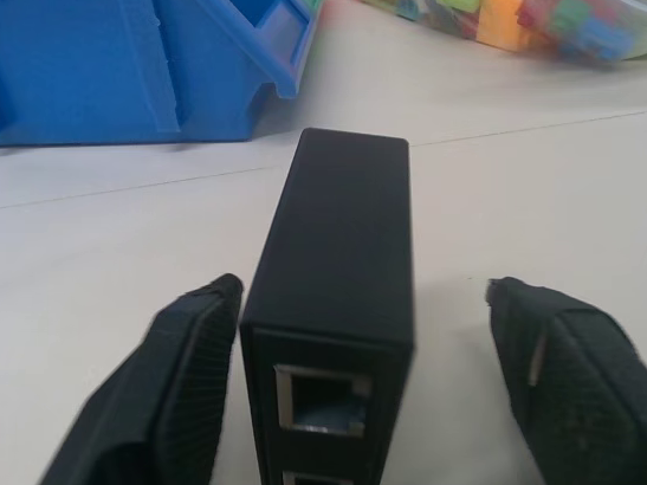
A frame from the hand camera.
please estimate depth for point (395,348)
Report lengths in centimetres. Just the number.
6.1

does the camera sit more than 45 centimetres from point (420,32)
No

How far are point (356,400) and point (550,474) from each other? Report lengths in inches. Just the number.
1.4

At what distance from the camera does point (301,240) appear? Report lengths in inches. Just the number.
3.0

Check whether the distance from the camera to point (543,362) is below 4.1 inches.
Yes

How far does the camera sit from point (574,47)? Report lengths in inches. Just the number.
10.8

